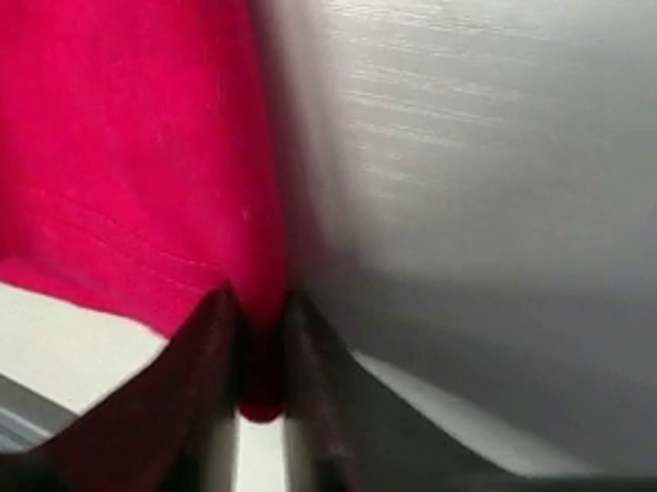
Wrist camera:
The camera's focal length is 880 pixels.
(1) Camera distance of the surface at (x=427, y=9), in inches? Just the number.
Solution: 4.0
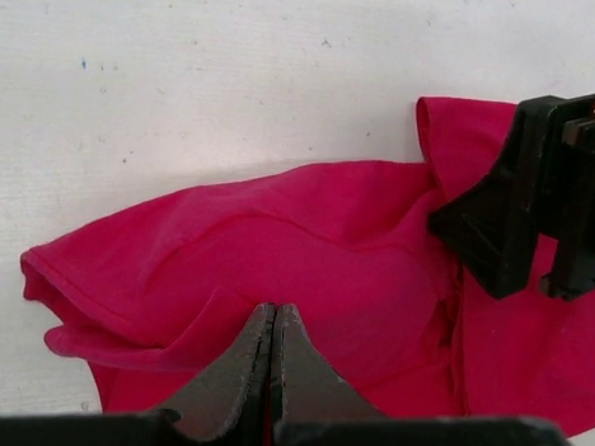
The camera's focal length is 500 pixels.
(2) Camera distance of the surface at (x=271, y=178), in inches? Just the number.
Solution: 12.0
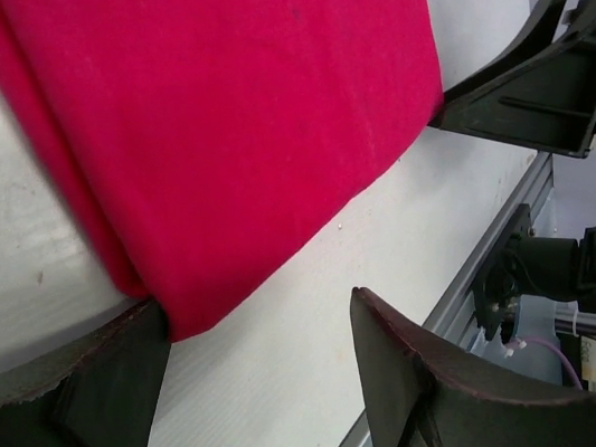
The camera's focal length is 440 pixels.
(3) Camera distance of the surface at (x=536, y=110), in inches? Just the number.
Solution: 10.1
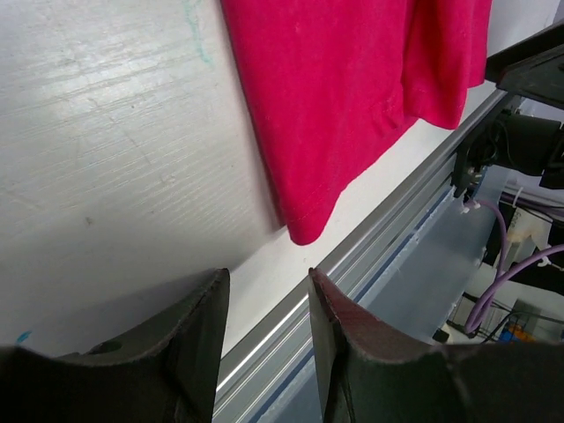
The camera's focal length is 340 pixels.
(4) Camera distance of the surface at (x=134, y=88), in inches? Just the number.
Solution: 3.7
